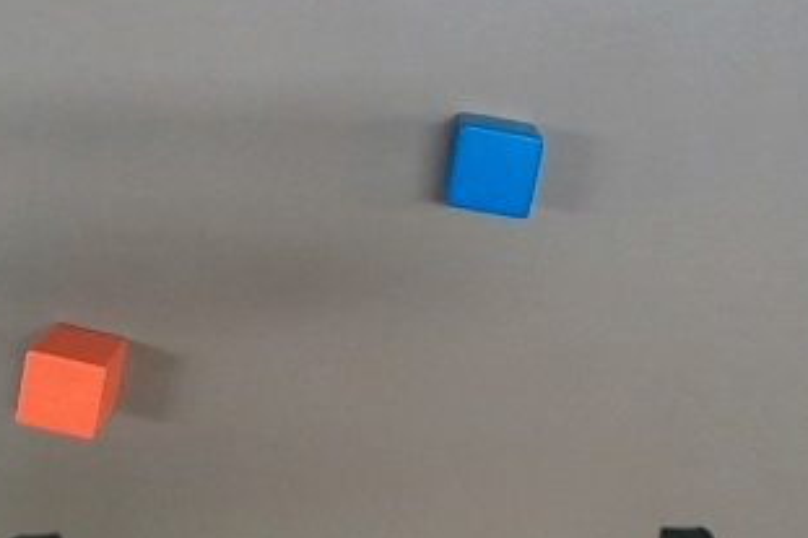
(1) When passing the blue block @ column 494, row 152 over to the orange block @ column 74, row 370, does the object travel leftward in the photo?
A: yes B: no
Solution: A
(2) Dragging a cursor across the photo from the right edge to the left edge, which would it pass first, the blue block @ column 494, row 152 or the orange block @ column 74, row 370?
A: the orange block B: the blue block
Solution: B
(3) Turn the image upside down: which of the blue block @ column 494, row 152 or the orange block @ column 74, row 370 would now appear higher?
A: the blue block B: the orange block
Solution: B
